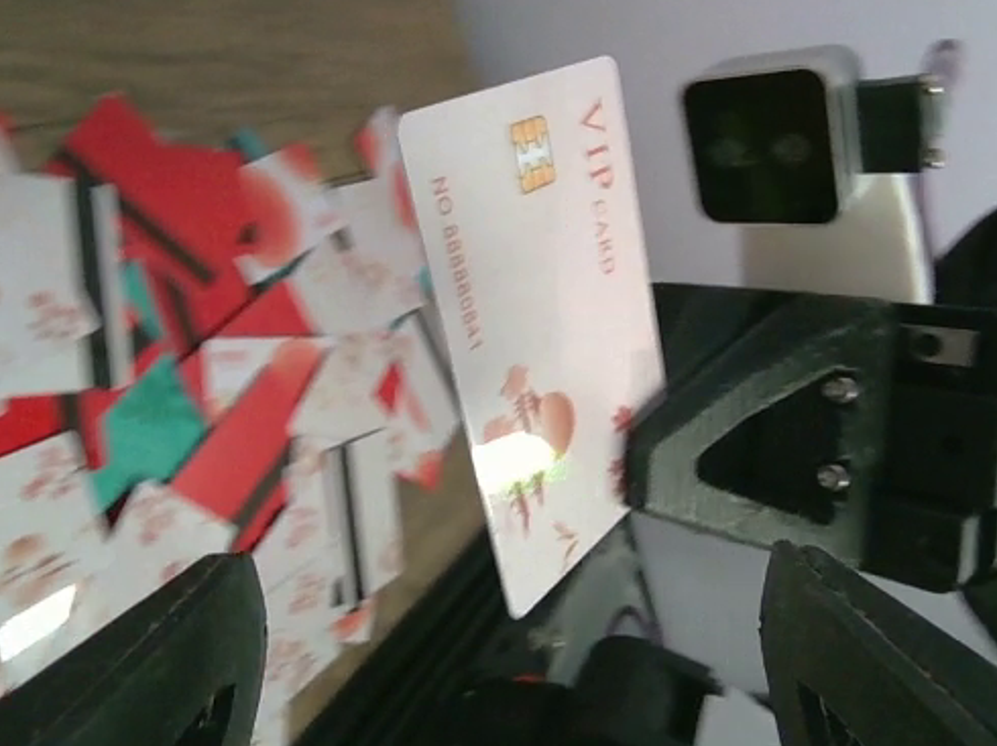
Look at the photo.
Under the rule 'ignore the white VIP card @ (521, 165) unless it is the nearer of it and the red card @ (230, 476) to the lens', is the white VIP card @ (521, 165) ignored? No
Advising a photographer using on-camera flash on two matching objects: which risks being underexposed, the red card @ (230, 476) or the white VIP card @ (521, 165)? The red card
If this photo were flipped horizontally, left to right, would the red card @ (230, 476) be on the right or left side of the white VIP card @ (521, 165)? Right
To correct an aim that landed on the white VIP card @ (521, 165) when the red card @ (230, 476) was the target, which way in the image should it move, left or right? Left
